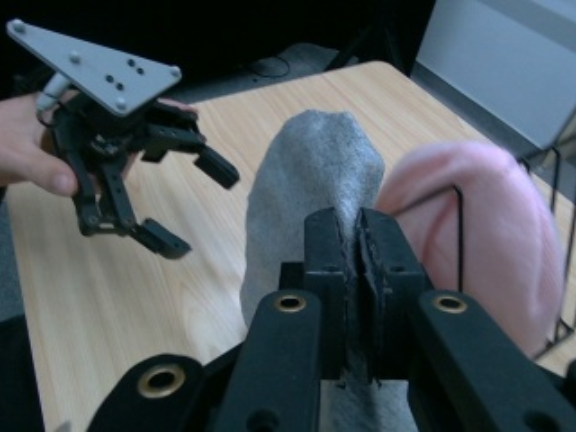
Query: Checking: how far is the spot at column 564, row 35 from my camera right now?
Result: Around 1.178 meters
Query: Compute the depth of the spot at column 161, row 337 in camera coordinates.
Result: Around 0.345 meters
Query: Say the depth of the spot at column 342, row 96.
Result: Around 0.610 meters
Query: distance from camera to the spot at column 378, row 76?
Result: Around 0.654 meters
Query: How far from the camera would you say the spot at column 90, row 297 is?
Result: Around 0.368 meters
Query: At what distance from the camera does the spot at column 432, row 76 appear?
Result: Around 1.705 meters
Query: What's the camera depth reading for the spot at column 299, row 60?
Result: Around 1.880 meters
